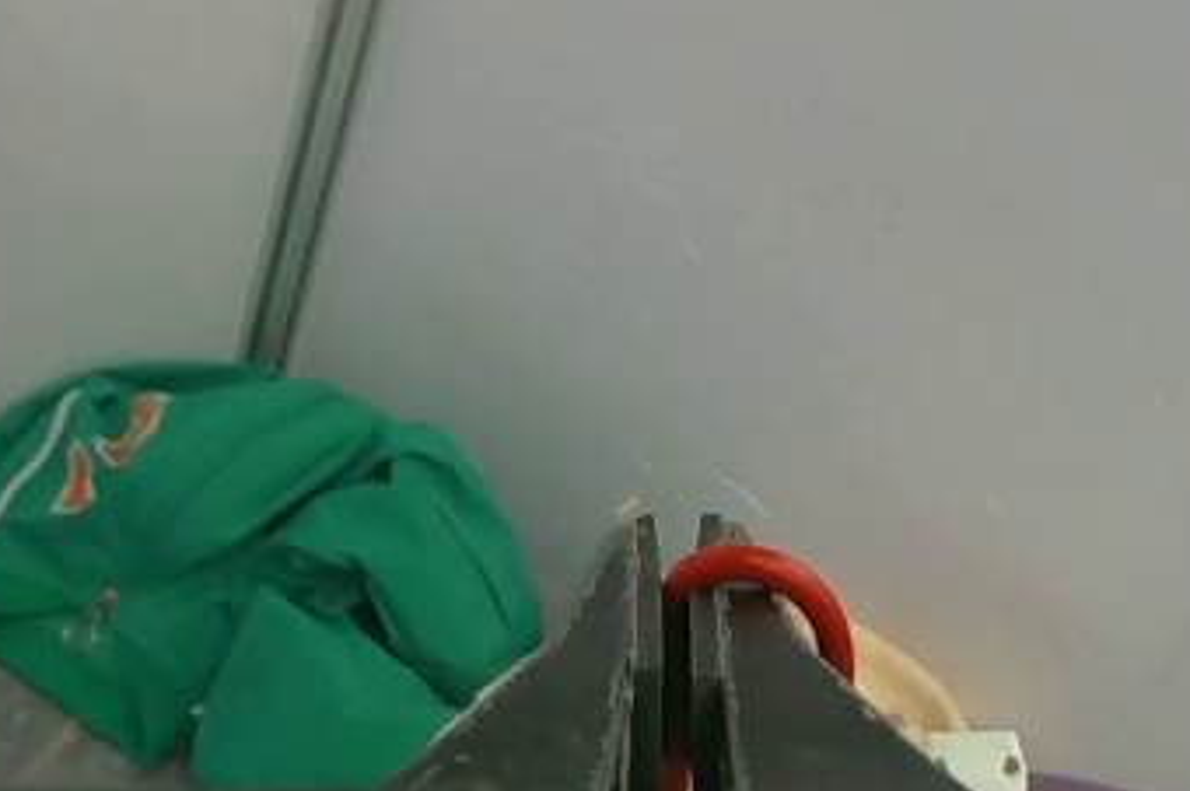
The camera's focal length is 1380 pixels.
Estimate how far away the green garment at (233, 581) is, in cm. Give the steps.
Actual size ≈ 21.9 cm
Opposite edges: (161, 758), (316, 382)
Apparent size = √((316 - 161)² + (758 - 382)²) = 407 px
Distance from the camera = focal length · actual size / apparent size = 1380 · 21.9 / 407 = 74.3 cm
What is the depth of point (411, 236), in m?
0.905
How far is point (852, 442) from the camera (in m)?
0.790
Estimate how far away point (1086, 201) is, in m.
0.679
